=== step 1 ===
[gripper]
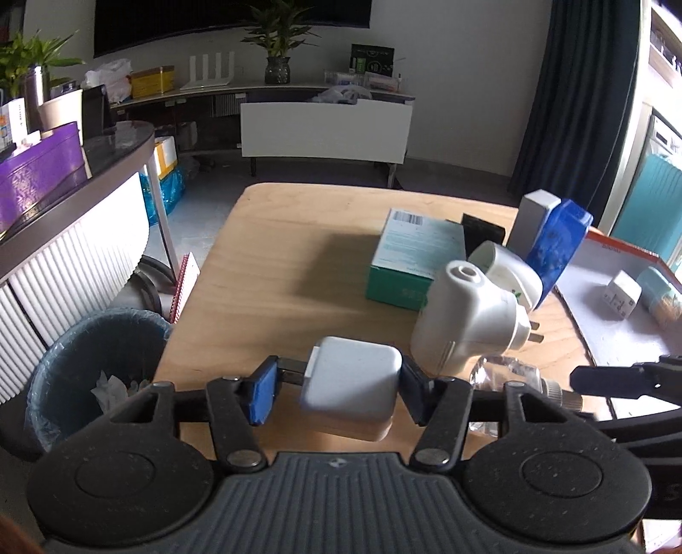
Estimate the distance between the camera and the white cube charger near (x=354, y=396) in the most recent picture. approx. 11.9 centimeters
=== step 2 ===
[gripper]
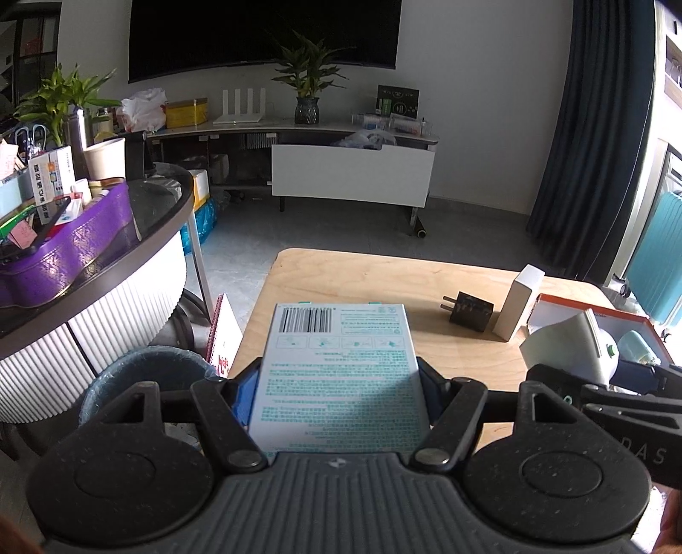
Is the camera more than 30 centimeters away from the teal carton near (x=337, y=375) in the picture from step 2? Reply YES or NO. NO
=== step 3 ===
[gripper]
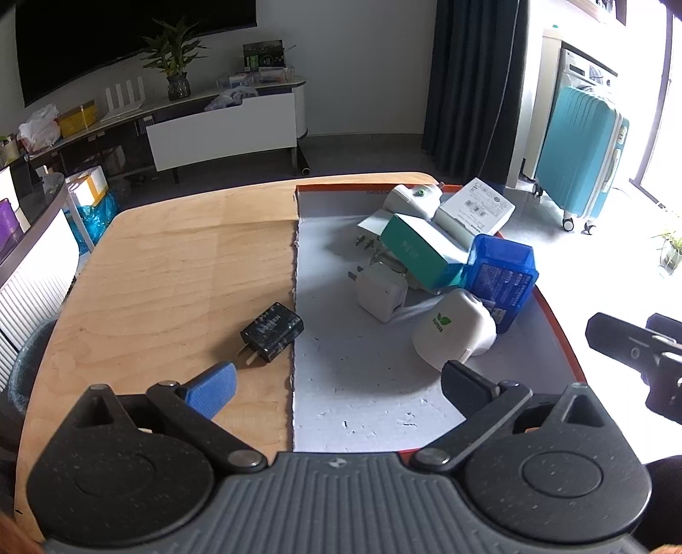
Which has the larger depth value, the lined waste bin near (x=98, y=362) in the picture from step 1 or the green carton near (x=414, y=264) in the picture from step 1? the lined waste bin
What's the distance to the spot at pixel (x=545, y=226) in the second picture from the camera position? approx. 132.0 centimeters
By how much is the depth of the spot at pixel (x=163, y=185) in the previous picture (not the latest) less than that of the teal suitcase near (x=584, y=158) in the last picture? 39.5 centimeters
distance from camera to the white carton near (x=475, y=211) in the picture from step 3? approx. 31.2 centimeters
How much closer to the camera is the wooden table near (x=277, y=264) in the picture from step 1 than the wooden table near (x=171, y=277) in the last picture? 8.2 centimeters
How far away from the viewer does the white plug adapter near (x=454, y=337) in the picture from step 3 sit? approx. 23.3 centimeters
